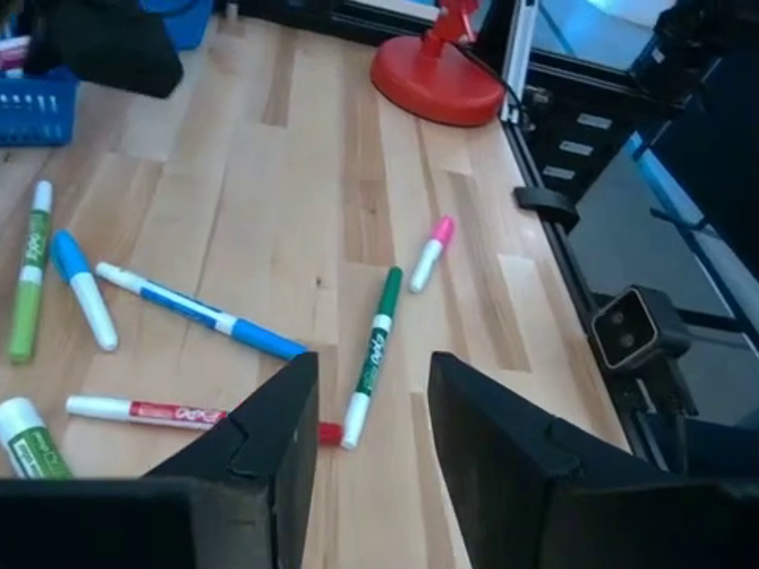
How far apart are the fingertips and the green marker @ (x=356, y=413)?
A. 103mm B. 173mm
B
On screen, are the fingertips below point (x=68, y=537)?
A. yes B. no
B
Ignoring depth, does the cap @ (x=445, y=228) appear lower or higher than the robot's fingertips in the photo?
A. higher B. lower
A
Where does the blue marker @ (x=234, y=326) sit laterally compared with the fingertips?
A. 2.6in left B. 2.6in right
A
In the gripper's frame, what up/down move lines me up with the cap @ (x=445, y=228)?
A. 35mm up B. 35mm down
B
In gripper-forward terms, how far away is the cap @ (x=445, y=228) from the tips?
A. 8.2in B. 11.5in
B
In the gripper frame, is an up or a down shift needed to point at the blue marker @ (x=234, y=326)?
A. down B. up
A
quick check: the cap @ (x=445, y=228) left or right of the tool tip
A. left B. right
B
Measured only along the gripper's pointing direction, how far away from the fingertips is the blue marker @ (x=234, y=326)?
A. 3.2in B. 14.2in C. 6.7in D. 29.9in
C
